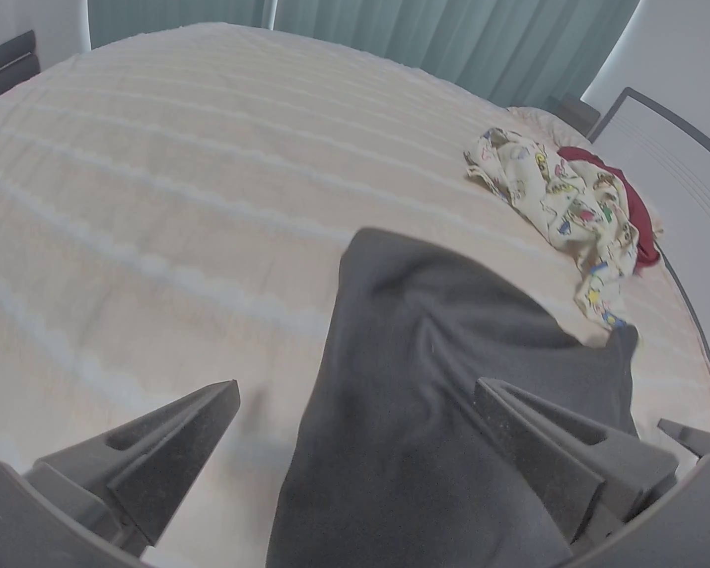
1. Is it the case that the surface at x=447, y=52 lies farther from the camera than the surface at x=564, y=163? Return a boolean.
true
2. How far are the surface at x=484, y=69 and the surface at x=578, y=280 from each other?
distance from the surface at x=484, y=69 to the surface at x=578, y=280 is roughly 140.9 centimetres
3. Distance of the surface at x=484, y=69 from the lens?
Along the camera's viewing axis, the surface at x=484, y=69 is 100.6 centimetres out.
4. Is the surface at x=462, y=193 in front of the surface at x=156, y=209, as seen from the camera? Return a boolean.
false
5. i need the depth for the surface at x=578, y=280
Measured from the camera, the surface at x=578, y=280 is 27.1 centimetres away.
6. The surface at x=170, y=157 — depth?
In this image, the depth of the surface at x=170, y=157 is roughly 20.2 centimetres.
